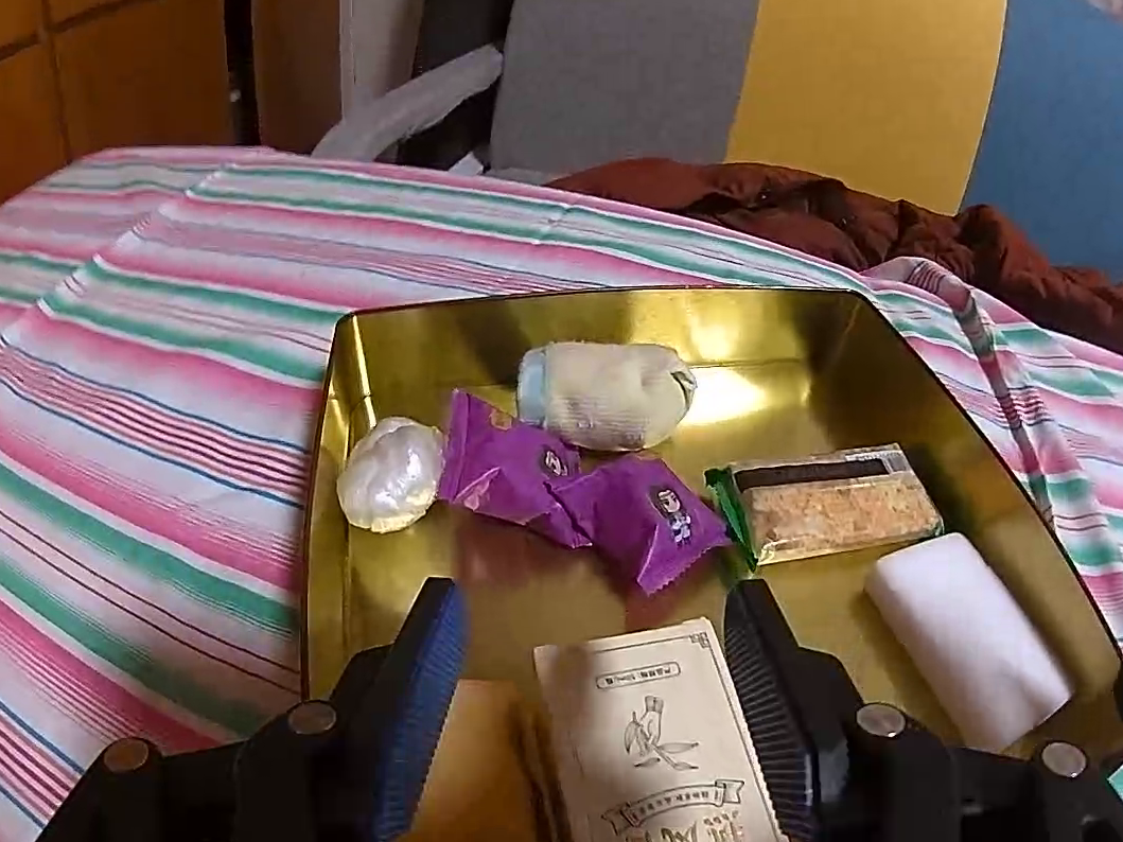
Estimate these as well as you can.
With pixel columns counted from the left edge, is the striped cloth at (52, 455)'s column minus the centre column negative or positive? negative
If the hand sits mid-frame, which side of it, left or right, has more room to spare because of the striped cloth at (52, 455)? right
